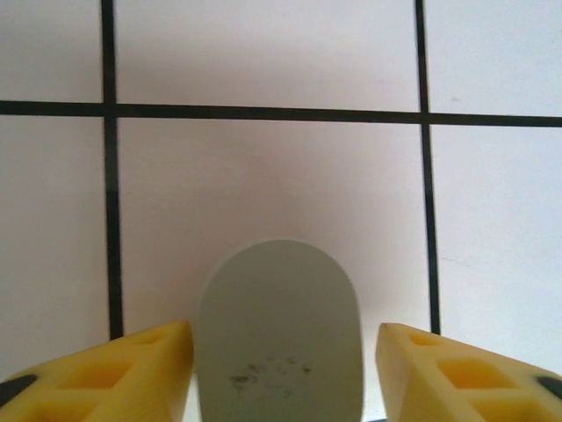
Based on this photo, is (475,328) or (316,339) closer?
(316,339)

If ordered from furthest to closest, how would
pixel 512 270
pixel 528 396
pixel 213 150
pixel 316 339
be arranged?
pixel 512 270
pixel 213 150
pixel 316 339
pixel 528 396

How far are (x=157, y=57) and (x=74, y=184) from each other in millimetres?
43

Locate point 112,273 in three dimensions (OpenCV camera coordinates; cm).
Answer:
(-4.6, 1.7, 9.5)

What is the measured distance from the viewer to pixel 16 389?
0.060 m

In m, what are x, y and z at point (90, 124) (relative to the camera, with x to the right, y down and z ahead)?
(-0.052, -0.024, 0.095)

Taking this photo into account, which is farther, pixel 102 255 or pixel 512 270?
pixel 512 270

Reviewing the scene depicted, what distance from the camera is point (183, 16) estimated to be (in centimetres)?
10.1

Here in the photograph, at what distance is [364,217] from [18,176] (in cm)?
9.9

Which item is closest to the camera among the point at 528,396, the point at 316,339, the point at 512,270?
the point at 528,396

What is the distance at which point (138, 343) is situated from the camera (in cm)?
7.8

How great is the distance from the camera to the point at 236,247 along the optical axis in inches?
4.03

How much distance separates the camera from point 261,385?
7.3 centimetres

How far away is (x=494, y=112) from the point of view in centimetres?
12.2

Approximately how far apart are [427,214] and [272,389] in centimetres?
7.6

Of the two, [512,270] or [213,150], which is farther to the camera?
[512,270]

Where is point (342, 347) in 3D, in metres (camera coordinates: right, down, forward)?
(0.015, 0.031, 0.080)

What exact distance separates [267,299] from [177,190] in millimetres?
43

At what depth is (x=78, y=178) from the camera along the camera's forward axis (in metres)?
0.094

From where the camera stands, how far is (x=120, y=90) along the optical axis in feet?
0.319

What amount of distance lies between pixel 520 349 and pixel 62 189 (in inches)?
6.18

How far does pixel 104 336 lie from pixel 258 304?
49mm

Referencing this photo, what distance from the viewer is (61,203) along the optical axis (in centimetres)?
9.3
